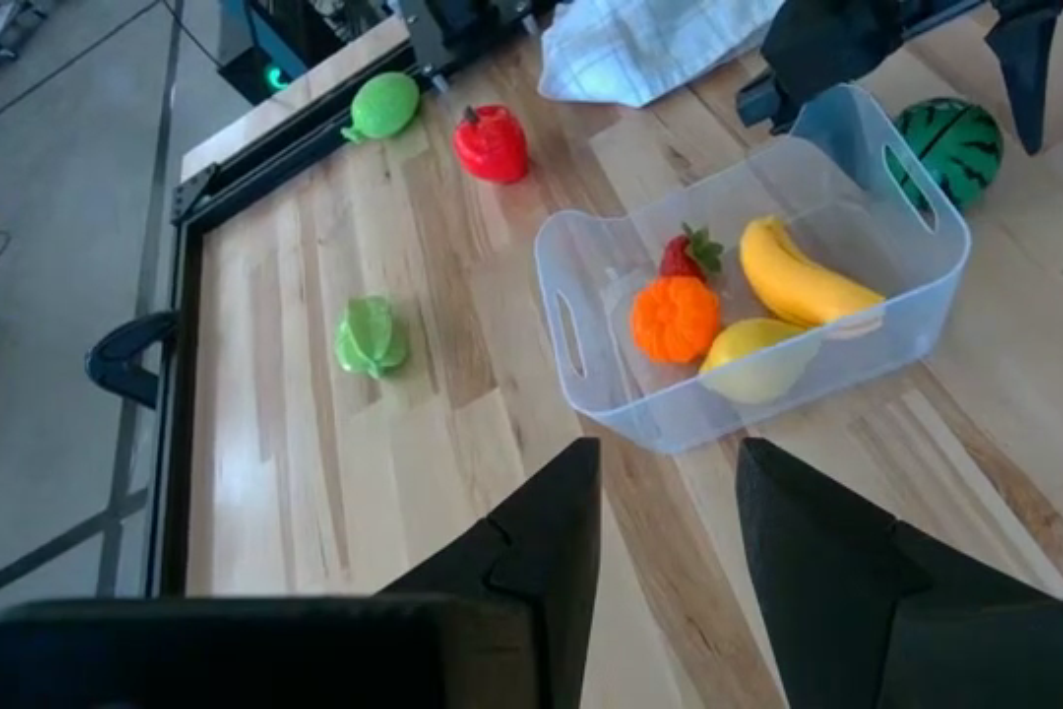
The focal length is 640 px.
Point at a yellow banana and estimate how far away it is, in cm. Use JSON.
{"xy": [806, 276], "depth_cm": 33.4}
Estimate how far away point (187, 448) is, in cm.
51.6
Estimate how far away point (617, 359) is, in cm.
40.3
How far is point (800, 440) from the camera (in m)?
0.335
